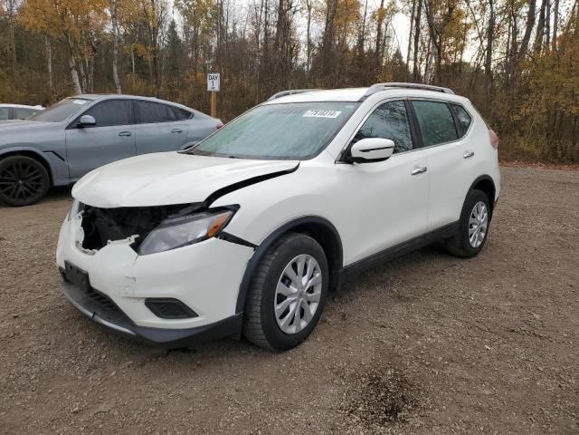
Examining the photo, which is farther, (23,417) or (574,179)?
(574,179)

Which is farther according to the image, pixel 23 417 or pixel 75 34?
pixel 75 34

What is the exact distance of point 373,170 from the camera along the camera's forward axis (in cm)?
320

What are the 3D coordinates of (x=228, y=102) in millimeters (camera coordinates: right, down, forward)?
(-2974, -5574, 21188)

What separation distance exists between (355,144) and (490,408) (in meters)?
1.76

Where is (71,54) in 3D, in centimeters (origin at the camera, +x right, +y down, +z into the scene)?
(-971, -725, 1942)

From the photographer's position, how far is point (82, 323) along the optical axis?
10.1 feet

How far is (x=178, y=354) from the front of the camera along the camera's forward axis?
273 centimetres

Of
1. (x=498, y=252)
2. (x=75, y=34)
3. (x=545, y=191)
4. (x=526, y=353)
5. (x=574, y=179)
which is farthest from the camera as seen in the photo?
(x=75, y=34)

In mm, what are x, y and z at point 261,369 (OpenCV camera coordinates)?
(-171, 907, 2604)

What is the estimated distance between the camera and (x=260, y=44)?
2120 centimetres

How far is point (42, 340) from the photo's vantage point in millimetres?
2881

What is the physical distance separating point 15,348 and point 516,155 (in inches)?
591

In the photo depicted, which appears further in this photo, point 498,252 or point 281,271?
point 498,252

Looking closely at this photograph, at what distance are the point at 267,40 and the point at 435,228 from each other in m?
17.4

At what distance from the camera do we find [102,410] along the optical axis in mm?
2248

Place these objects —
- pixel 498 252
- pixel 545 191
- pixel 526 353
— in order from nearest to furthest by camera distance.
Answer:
pixel 526 353 → pixel 498 252 → pixel 545 191

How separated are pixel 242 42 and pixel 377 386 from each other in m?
27.7

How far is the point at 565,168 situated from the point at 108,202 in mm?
13939

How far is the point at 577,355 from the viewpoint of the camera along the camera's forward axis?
2842mm

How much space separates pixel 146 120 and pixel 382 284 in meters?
5.30

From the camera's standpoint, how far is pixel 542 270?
172 inches

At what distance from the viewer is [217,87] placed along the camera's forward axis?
1044cm
